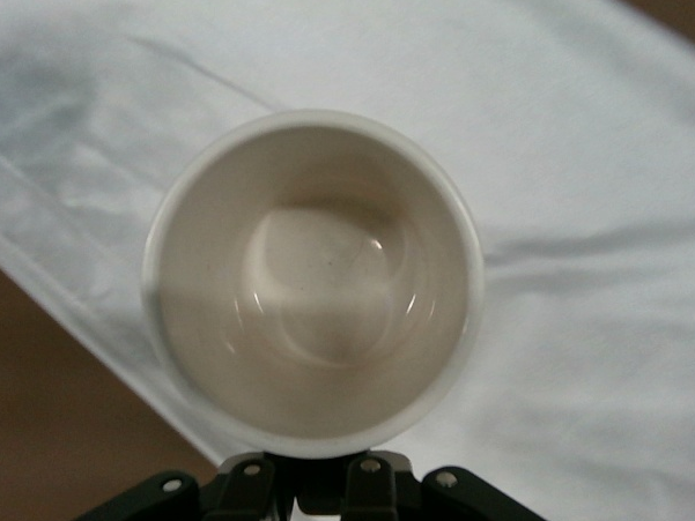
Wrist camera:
I need the actual distance from the white mug seen at (315,277) to the spot at pixel (273,434), not the on-screen one. Roughly is fine. Tell me briefly.
Looks like 7 centimeters.

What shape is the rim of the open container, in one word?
Round

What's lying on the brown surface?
A white cloth is spread over the brown surface.

Of the two, the white mug seen at (315,277) and the spot at pixel (273,434), which is closest to the camera? Answer in a sentence.
The spot at pixel (273,434) sits closer.

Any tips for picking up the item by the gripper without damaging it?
Grip it gently and keep it from knocking against hard surfaces, since it looks like glazed ceramic that could chip.

Is the spot at pixel (206,216) nearer the camera than the spot at pixel (295,340), or is it the reverse? Answer in a sentence.
I'd say the spot at pixel (206,216).

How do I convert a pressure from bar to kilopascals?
Multiply the bar value by 100 to get kilopascals.

